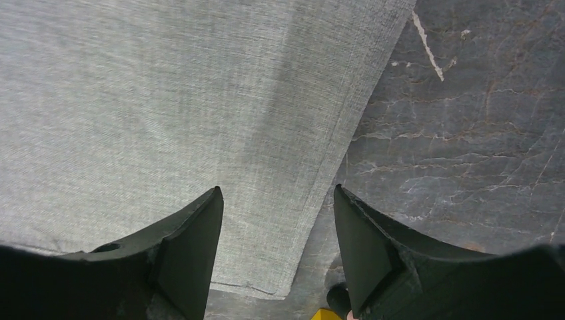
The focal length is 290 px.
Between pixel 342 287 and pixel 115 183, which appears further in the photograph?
pixel 342 287

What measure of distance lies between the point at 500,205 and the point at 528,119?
0.199ft

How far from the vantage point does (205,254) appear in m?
0.11

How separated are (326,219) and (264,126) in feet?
0.26

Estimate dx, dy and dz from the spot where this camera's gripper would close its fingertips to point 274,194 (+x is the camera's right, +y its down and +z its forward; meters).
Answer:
(-0.002, 0.005, 0.040)

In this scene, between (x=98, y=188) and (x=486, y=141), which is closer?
(x=486, y=141)

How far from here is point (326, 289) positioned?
23.6cm

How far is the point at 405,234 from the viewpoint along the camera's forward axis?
3.40 inches

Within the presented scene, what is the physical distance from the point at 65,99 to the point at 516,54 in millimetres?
240

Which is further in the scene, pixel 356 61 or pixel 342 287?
pixel 342 287

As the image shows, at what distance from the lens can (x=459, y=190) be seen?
184 mm

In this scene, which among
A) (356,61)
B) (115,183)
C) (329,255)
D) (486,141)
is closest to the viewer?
(356,61)

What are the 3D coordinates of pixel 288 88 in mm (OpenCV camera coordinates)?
(4, -39, 155)

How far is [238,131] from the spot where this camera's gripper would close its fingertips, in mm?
45

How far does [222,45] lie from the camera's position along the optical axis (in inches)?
5.70

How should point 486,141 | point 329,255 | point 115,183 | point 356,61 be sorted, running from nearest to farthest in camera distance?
point 356,61
point 486,141
point 115,183
point 329,255

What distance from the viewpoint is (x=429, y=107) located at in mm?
157

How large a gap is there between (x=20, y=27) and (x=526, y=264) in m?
0.21

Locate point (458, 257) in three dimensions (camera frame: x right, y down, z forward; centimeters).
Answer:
(3.9, 2.1, 6.3)

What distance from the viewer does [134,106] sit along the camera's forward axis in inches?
6.37

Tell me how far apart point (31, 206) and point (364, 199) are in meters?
0.23

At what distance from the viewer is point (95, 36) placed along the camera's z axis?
14.4 centimetres

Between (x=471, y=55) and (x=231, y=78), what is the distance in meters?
0.12

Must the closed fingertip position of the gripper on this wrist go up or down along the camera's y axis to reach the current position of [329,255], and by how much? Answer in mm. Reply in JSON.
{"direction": "down", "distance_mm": 54}

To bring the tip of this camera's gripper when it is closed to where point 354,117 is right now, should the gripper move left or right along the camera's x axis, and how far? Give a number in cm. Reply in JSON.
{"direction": "right", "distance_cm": 4.3}

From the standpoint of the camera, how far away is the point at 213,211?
0.408 feet

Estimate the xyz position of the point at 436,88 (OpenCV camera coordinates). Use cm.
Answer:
(8.3, -3.9, 15.2)
